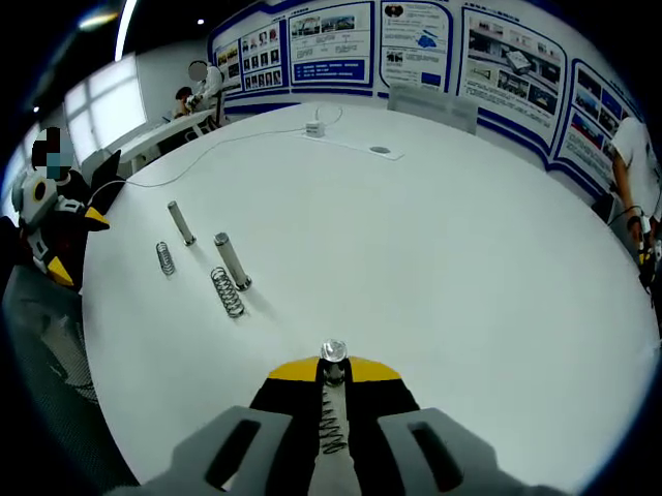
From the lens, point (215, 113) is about 171.9 cm away.
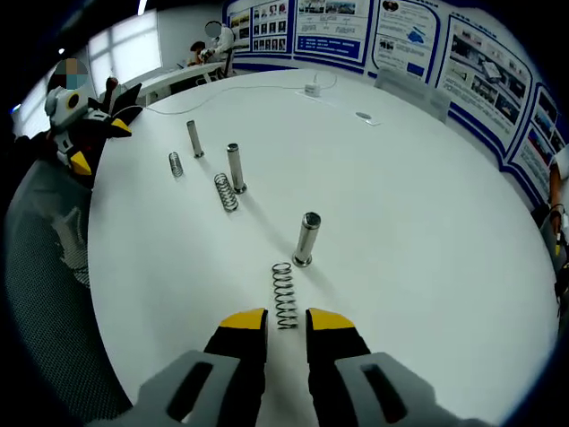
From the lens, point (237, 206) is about 19.3 cm away.
